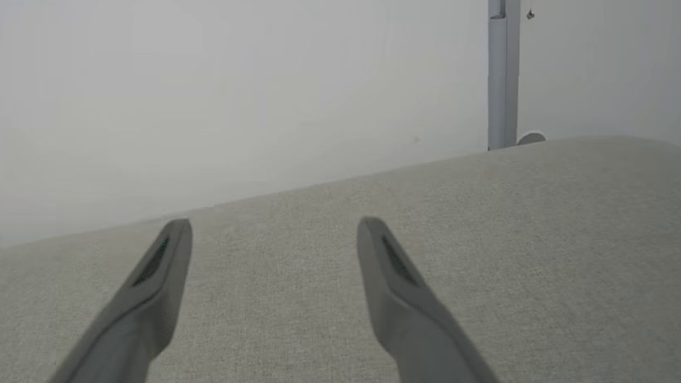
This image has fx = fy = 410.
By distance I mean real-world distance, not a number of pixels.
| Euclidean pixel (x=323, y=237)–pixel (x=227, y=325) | 11.2 cm |
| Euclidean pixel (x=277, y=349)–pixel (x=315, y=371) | 2.9 cm |
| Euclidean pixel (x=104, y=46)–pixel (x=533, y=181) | 51.4 cm |
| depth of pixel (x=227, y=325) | 28.3 cm |
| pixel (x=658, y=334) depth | 25.1 cm |
